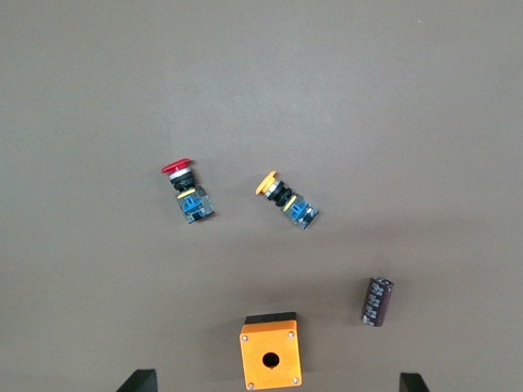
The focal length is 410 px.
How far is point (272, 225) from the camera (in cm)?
55.2
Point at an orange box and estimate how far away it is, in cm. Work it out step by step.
Position in the image: (270, 348)
Endpoints: (266, 314), (273, 387)
Apparent size = sqrt((273 - 266)^2 + (387 - 314)^2) = 73 px
Actual size ≈ 9.5 cm
Depth = focal length * actual size / apparent size = 410 * 9.5 / 73 = 53.4 cm
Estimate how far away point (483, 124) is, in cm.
53.7
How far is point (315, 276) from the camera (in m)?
0.565
